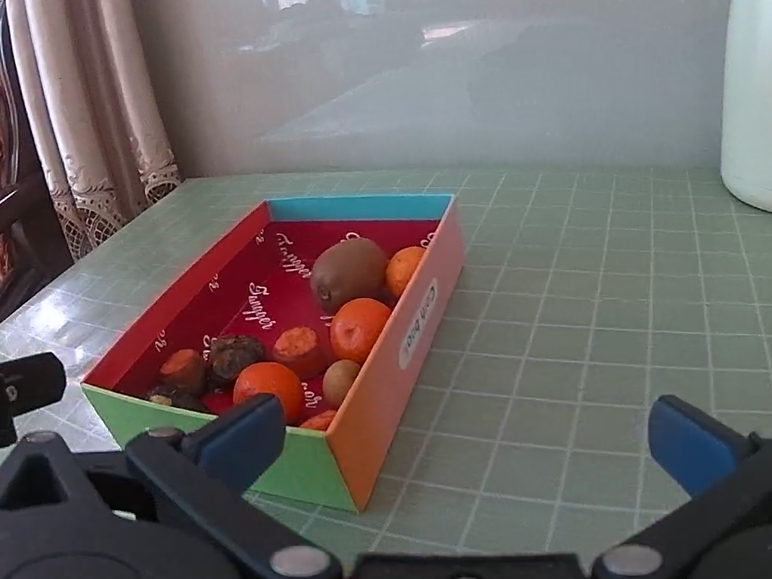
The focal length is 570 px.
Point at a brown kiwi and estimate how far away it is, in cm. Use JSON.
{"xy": [349, 270], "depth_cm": 35.6}
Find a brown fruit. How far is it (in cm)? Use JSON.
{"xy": [181, 369], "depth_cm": 29.9}
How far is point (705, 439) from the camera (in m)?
0.100
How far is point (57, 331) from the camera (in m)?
0.398
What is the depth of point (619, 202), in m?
0.481
